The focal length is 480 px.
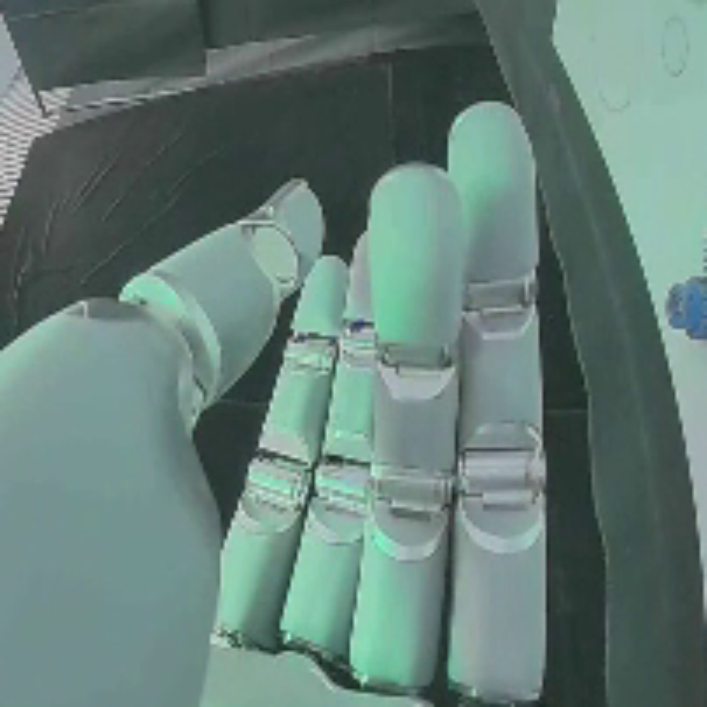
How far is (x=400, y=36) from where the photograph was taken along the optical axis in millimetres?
1085

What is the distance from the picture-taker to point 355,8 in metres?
1.057

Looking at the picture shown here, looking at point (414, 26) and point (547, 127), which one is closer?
point (547, 127)

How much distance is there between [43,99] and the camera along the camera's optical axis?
1.260 metres

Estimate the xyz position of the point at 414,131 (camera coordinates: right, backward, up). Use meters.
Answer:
(0.139, -0.966, 0.359)

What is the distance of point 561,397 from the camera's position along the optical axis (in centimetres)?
76.8

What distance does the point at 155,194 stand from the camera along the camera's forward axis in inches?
38.53

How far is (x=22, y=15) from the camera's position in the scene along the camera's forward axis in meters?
0.963

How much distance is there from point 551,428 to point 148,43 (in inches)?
45.73

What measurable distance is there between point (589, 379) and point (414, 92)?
829 mm

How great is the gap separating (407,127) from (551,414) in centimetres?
53.0

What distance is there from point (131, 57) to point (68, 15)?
0.657 ft

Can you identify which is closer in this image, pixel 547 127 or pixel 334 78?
pixel 547 127

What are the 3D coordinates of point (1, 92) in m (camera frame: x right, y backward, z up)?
(-1.294, -1.390, 0.859)

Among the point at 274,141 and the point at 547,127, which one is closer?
the point at 547,127

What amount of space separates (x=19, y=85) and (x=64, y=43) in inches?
23.07

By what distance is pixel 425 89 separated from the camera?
1.018 meters

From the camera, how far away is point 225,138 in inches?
40.51

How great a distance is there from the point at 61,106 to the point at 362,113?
97.1cm

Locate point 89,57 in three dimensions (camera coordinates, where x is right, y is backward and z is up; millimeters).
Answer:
(-687, -1089, 685)

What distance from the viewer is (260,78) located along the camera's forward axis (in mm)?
1107
